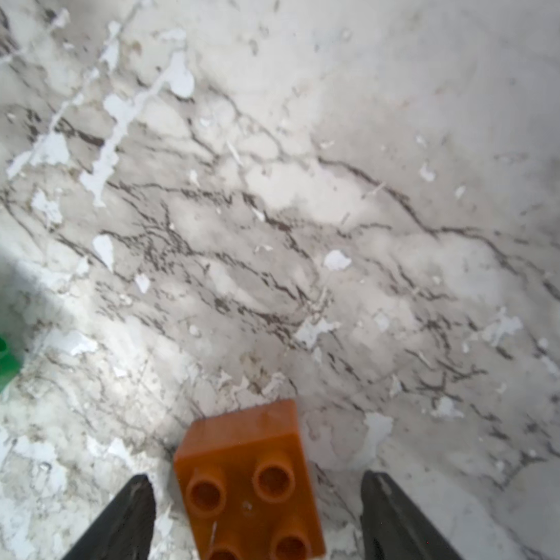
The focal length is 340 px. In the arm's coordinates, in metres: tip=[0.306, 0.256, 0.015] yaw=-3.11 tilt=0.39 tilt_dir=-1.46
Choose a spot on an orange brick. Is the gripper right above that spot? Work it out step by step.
Orange brick: pixel (248, 490)
Going straight down, the gripper lands at: (252, 497)
Offset right in the image ≈ -0.001 m
Offset up in the image ≈ 0.009 m
Image right, in the arm's axes = (cos(yaw), sin(yaw)) = (cos(-3.11), sin(-3.11)) = (-1.000, -0.032)
Image up, in the arm's axes = (-sin(yaw), cos(yaw)) = (0.032, -1.000)
Move = offset right × image right + offset up × image up = -0.001 × (-1.000, -0.032) + 0.009 × (0.032, -1.000) = (0.001, -0.009) m
New position = tip + move = (0.306, 0.256) + (0.001, -0.009) = (0.307, 0.247) m
Length of the move = √(0.001² + (-0.009)²) = 0.009 m
Lined up (within 0.02 m)? 0.009 < 0.02, so yes
